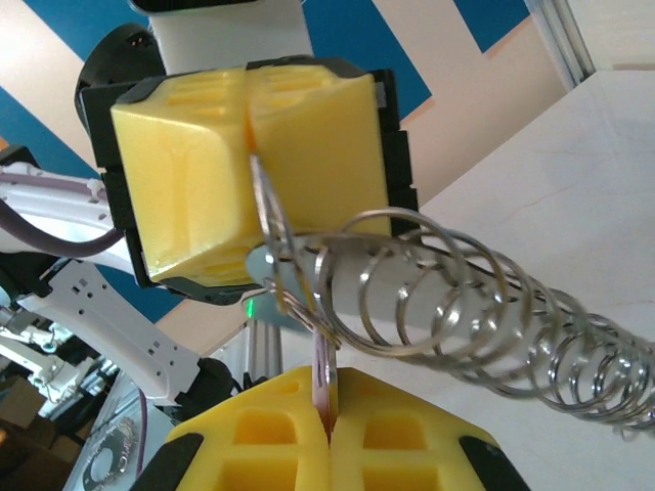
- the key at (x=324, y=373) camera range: 7.5 cm
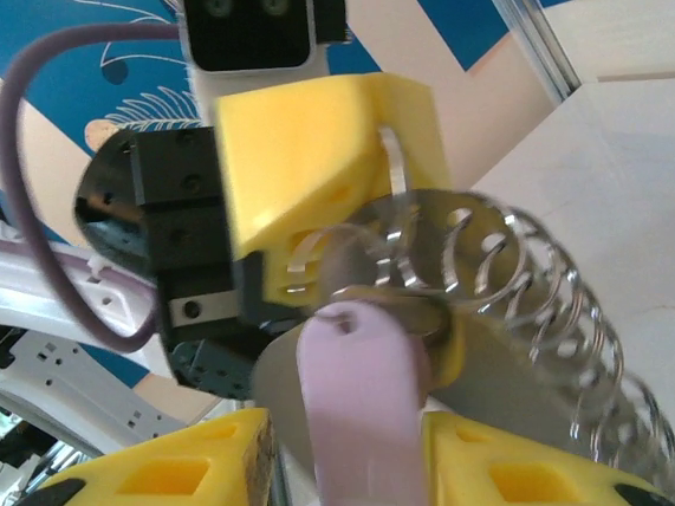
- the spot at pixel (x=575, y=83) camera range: 79.0 cm
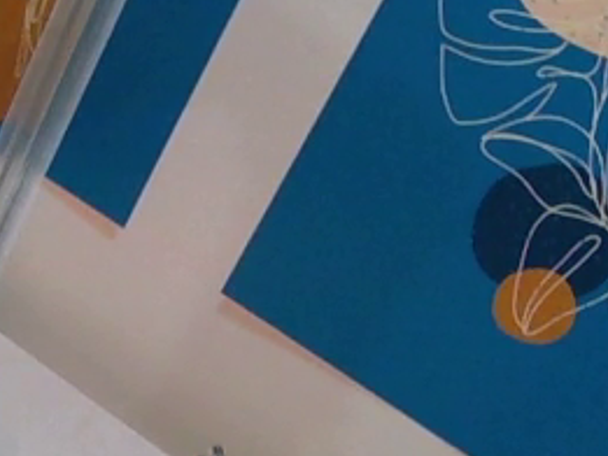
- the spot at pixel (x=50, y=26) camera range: 81.6 cm
